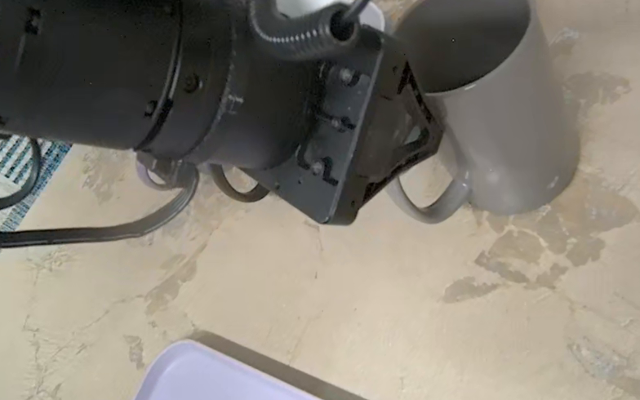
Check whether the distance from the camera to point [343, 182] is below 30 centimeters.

yes

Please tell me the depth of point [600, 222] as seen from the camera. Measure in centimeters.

31.1 centimeters

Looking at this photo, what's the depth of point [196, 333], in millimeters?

433 millimeters

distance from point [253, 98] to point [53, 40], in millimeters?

62 millimeters

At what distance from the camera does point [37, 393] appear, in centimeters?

50.0 centimeters

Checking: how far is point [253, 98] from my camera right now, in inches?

6.9 inches

